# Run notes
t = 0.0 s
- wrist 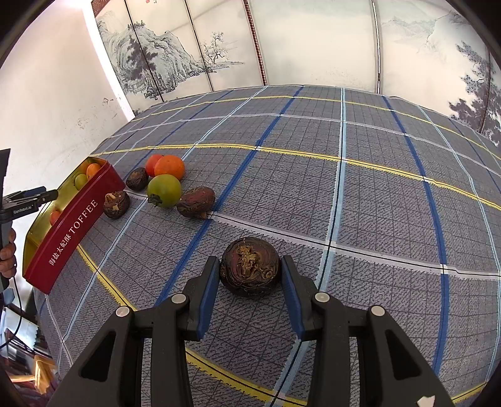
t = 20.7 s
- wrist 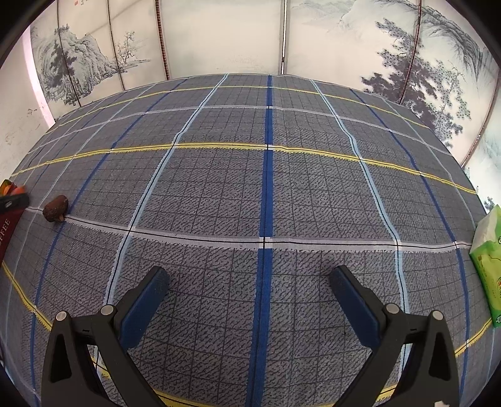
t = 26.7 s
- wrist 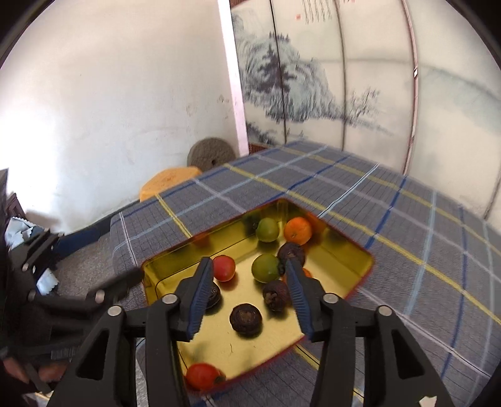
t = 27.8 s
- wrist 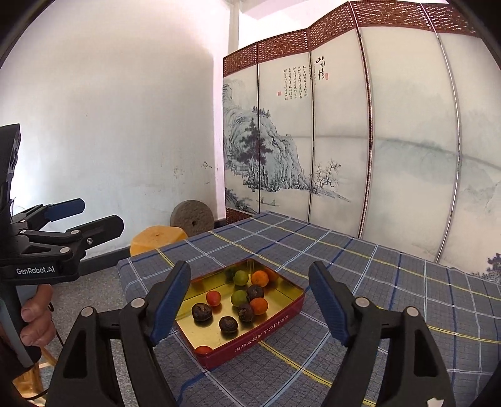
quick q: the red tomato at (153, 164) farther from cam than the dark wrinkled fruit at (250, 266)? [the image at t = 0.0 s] Yes
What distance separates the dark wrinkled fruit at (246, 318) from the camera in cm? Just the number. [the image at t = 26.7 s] 17.5
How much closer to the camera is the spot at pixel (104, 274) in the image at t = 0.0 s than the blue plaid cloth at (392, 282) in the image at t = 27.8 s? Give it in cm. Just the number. 24.2
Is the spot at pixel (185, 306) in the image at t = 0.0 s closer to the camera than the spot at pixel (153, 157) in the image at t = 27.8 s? Yes
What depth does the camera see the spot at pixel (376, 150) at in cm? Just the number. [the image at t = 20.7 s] 19.7
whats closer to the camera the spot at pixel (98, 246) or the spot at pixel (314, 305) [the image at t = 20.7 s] spot at pixel (314, 305)
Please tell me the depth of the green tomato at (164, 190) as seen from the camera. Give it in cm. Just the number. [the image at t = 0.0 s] 17.5
